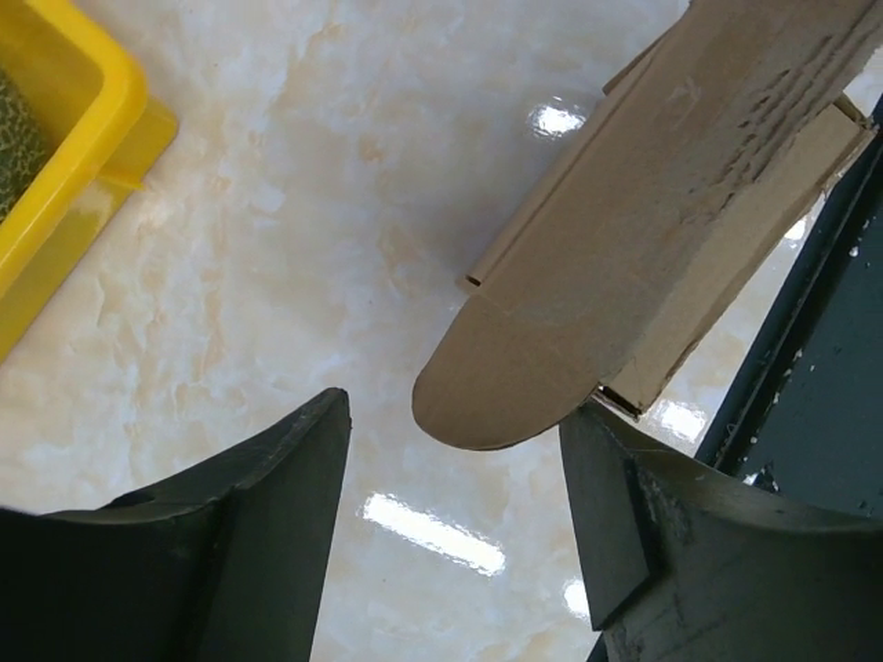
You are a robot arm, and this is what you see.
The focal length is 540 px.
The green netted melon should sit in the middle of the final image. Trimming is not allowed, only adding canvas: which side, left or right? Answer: Left
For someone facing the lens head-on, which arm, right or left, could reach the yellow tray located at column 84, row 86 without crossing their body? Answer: Right
